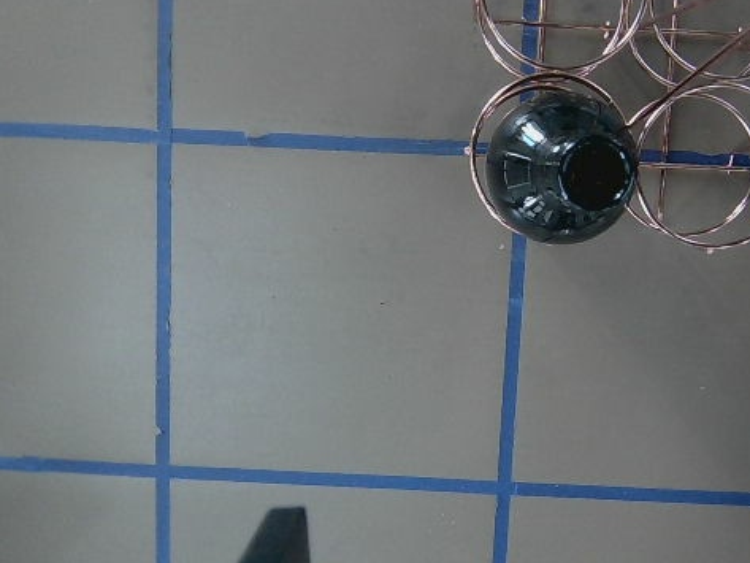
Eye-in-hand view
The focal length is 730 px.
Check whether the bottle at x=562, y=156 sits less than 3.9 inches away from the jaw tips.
nope

